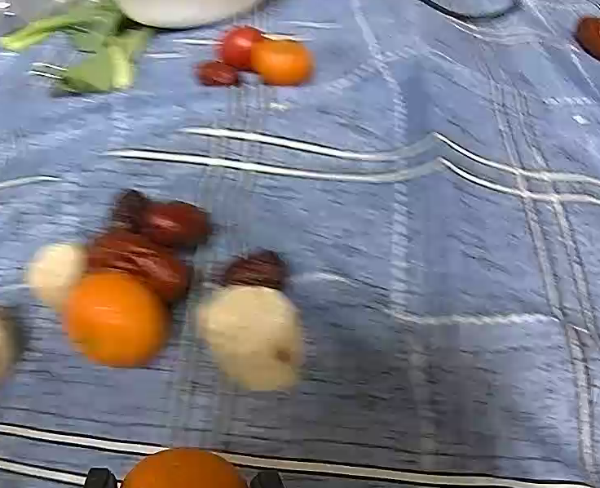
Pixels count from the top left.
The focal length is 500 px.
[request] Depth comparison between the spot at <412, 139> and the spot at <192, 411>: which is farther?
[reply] spot at <412, 139>
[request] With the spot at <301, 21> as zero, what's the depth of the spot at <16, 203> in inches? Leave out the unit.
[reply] -3.8
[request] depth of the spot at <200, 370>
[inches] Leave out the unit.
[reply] 6.8
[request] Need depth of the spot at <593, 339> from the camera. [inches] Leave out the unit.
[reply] 6.6
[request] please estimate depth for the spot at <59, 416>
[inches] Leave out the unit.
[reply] 6.4
